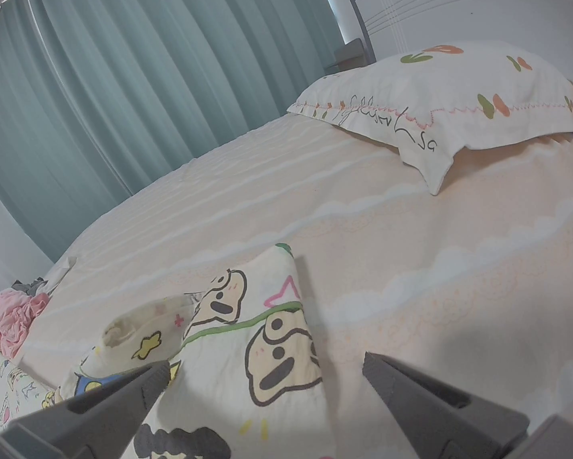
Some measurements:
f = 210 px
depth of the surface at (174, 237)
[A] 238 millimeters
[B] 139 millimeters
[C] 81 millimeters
A
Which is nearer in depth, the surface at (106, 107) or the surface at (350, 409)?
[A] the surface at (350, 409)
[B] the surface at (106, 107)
A
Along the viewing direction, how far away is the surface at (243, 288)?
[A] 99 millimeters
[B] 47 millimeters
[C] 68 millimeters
A
